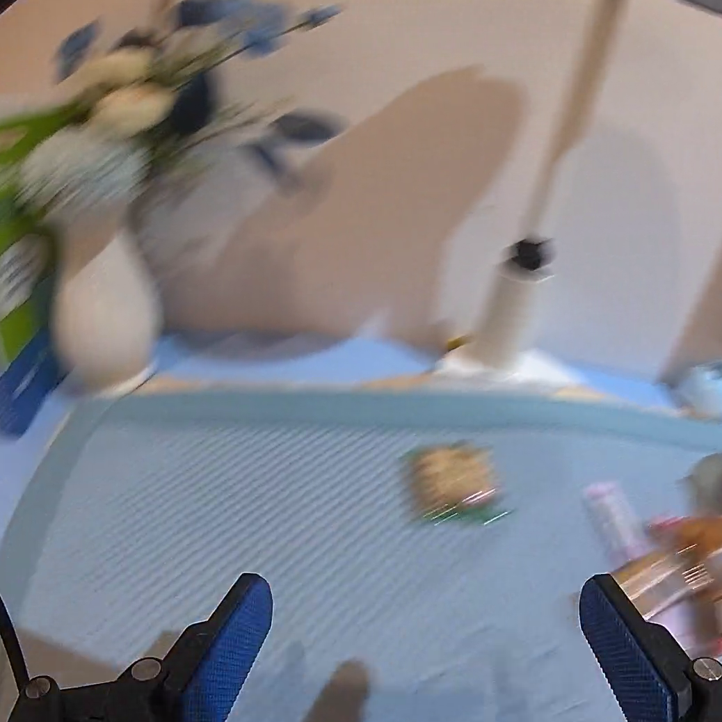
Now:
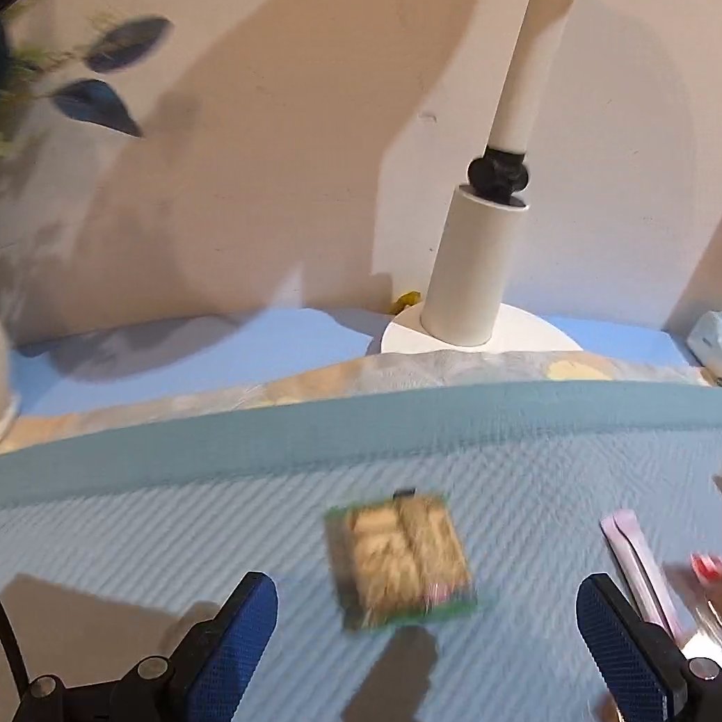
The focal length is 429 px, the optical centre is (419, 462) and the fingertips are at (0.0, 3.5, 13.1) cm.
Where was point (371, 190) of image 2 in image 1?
[438, 260]
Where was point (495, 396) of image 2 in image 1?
[522, 402]
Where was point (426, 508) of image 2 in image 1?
[472, 452]
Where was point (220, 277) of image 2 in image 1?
[324, 307]
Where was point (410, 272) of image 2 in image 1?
[459, 323]
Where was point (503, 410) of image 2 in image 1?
[528, 410]
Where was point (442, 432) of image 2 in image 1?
[483, 418]
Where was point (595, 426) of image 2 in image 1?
[595, 430]
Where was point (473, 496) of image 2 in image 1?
[501, 457]
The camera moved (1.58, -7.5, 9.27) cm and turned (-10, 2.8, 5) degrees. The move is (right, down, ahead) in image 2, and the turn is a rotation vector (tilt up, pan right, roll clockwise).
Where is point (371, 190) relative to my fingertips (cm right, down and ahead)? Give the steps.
Same point in image 1: (438, 260)
Lens distortion: too large to triangulate
Depth by eye: about 24.4 cm
Right of the camera: about -3.2 cm
Down from the camera: about -18.2 cm
Offset = (right, down, depth) - fingertips = (-3.2, -18.2, 24.4) - (0.0, 3.5, 13.1) = (-3.2, -21.7, 11.3) cm
Would the fingertips close on that exact spot? no
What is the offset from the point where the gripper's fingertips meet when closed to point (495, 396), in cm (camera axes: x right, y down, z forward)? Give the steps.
Same point in image 1: (522, 402)
Lens distortion: small
With the camera's turn undone = (522, 402) rotated by (10, -2.8, -5) degrees = (495, 316)
Disparity in y = 316 - 396 = -80 px
Pixels from centre = 316 - 462 = -146 px
Depth = (focal length * move down - pixels from centre * move ahead) / disparity = (429 * (-7.5) - (-146) * 9.27) / (-80) = (-3217.5 - (-1353.42)) / (-80) = -1864.08 / (-80) = 23.3 cm
Right of the camera = (x - centre x) * depth / focal length = (495 - 419) * 23.3 / 429 = 4.1 cm
Down from the camera = (y - centre y) * depth / focal length = (396 - 462) * 23.3 / 429 = -3.6 cm
Offset = (right, down, depth) - fingertips = (4.1, -3.6, 23.3) - (0.0, 3.5, 13.1) = (4.1, -7.1, 10.2) cm
Would the fingertips close on that exact spot? no
